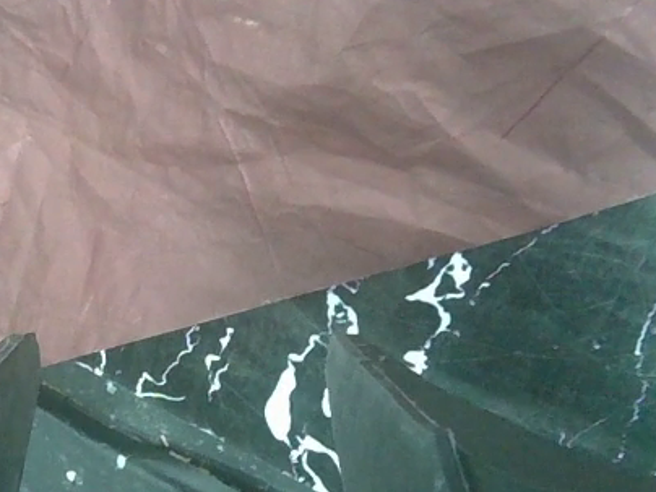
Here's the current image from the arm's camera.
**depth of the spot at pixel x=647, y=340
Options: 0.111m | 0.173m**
0.173m

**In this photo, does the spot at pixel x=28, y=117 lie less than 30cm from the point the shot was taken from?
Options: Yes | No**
Yes

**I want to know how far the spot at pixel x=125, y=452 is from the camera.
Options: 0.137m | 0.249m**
0.249m

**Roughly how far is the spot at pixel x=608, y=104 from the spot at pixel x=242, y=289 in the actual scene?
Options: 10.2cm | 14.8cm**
10.2cm

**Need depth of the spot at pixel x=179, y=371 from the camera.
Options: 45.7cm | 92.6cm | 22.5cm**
22.5cm

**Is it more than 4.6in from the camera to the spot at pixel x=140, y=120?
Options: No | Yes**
Yes

